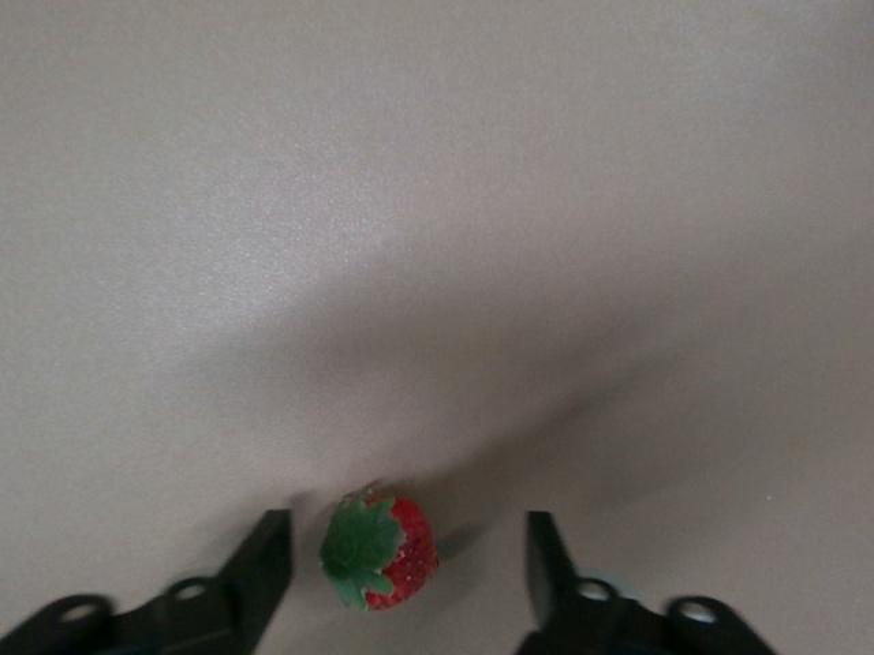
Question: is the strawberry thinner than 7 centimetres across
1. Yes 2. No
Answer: 1. Yes

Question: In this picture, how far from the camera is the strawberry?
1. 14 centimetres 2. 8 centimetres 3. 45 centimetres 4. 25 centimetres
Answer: 1. 14 centimetres

